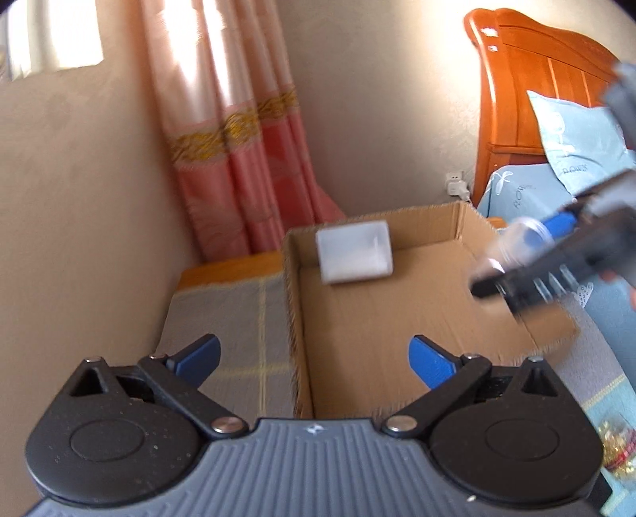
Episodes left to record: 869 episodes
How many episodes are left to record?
There are 869 episodes left to record.
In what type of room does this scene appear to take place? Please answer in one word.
Bedroom
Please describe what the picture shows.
The picture shows a black gripper with blue pads in front of an open cardboard box containing a white rectangular object, while a second gripper holds a clear item at the right, with a curtain and a bed in the background.
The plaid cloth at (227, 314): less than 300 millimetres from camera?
no
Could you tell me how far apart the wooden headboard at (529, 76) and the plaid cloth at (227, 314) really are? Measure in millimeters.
1221
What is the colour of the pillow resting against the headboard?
The pillow is light blue.
